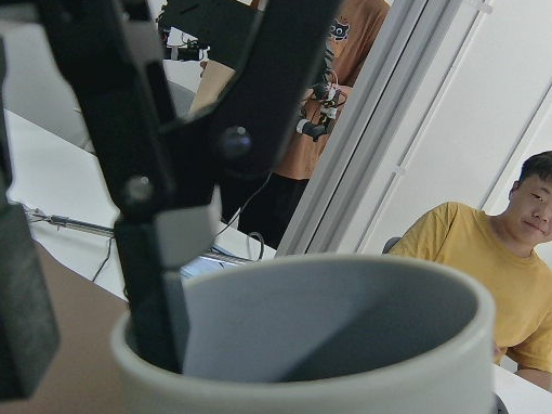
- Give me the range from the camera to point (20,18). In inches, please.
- 3.3 in
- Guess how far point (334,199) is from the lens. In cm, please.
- 54.8 cm
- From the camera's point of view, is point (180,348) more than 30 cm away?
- no
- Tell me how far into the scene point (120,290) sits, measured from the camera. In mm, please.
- 880 mm
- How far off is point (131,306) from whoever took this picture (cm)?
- 11.6 cm
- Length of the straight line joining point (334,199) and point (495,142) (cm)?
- 200.7 cm
